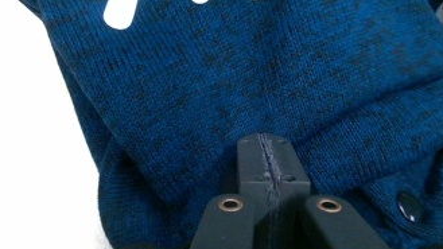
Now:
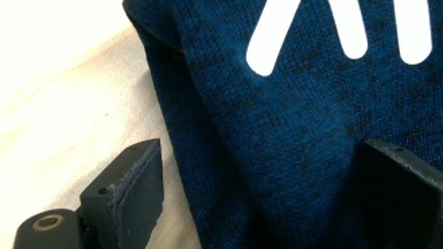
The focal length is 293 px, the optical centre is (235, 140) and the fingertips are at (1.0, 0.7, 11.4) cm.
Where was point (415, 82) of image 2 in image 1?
[265, 14]
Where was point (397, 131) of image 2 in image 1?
[262, 61]
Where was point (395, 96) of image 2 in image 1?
[252, 30]
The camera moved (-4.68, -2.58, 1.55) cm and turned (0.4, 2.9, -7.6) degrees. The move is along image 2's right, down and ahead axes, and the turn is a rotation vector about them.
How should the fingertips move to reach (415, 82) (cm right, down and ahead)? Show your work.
Match in image 1: (265, 14)
Lens distortion: small
Corrected for the turn = (265, 14) rotated by (-0.4, -2.9, 7.6) degrees = (266, 21)
Shift in x = 266 - 415 = -149 px
Pixels from centre = 266 - 235 = 31 px
Depth = (focal length · move right - pixels from centre · move ahead) / shift = (293 · (-4.68) - 31 · 1.55) / (-149) = (-1371.24 - 48.05) / (-149) = -1419.29 / (-149) = 9.5 cm
Right of the camera = (x - centre x) · depth / focal length = (415 - 235) · 9.5 / 293 = 5.8 cm
Down from the camera = (y - centre y) · depth / focal length = (82 - 140) · 9.5 / 293 = -1.9 cm
From the fingertips = (right, down, depth) - fingertips = (5.8, -1.9, 9.5) - (1.0, 0.7, 11.4) = (4.8, -2.6, -1.9) cm
Between the fingers? no
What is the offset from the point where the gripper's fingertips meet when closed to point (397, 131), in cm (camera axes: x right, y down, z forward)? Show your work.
Match in image 1: (262, 61)
Lens distortion: small
Corrected for the turn = (262, 61) rotated by (-0.4, -2.9, 7.6) degrees = (257, 67)
Shift in x = 257 - 397 = -140 px
Pixels from centre = 257 - 235 = 22 px
Depth = (focal length · move right - pixels from centre · move ahead) / shift = (293 · (-4.68) - 22 · 1.55) / (-140) = (-1371.24 - 34.1) / (-140) = -1405.34 / (-140) = 10.0 cm
Right of the camera = (x - centre x) · depth / focal length = (397 - 235) · 10.0 / 293 = 5.5 cm
Down from the camera = (y - centre y) · depth / focal length = (131 - 140) · 10.0 / 293 = -0.3 cm
From the fingertips = (right, down, depth) - fingertips = (5.5, -0.3, 10.0) - (1.0, 0.7, 11.4) = (4.5, -1.0, -1.4) cm
Between the fingers? maybe
